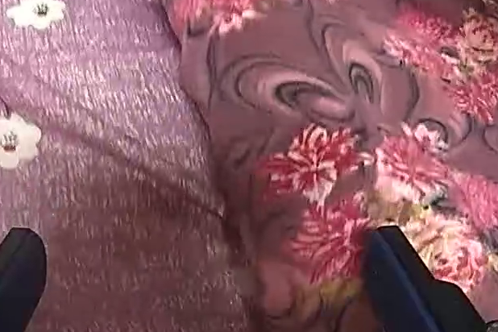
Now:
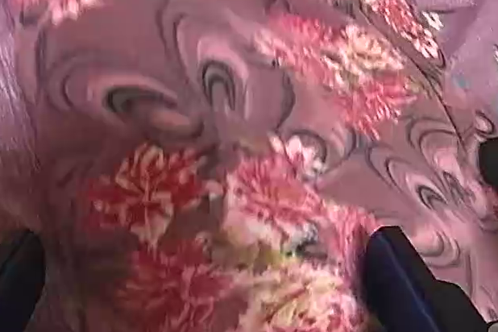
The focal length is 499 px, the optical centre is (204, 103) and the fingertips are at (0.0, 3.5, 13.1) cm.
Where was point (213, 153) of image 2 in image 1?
[363, 132]
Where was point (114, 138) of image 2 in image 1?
[282, 123]
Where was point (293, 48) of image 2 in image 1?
[416, 48]
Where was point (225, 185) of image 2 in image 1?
[374, 156]
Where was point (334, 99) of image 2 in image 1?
[452, 90]
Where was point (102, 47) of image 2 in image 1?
[265, 51]
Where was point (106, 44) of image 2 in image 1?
[268, 49]
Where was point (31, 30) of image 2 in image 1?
[200, 40]
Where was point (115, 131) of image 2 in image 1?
[283, 118]
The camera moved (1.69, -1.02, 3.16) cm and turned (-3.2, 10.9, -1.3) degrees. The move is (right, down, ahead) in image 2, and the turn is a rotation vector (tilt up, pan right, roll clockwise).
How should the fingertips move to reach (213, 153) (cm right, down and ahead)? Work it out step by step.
Match in image 1: (363, 132)
Lens distortion: too large to triangulate
Estimated depth ~ 11.3 cm
Right of the camera = (x - centre x) * depth / focal length = (213 - 204) * 11.3 / 499 = 0.2 cm
Down from the camera = (y - centre y) * depth / focal length = (153 - 103) * 11.3 / 499 = 1.1 cm
Offset = (right, down, depth) - fingertips = (0.2, 1.1, 11.3) - (0.0, 3.5, 13.1) = (0.2, -2.4, -1.8) cm
Between the fingers? no
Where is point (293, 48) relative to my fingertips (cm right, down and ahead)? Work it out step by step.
Match in image 1: (416, 48)
Lens distortion: too large to triangulate
Estimated depth ~ 16.3 cm
Right of the camera = (x - centre x) * depth / focal length = (293 - 204) * 16.3 / 499 = 2.9 cm
Down from the camera = (y - centre y) * depth / focal length = (48 - 103) * 16.3 / 499 = -1.8 cm
Offset = (right, down, depth) - fingertips = (2.9, -1.8, 16.3) - (0.0, 3.5, 13.1) = (2.9, -5.3, 3.2) cm
Between the fingers? no
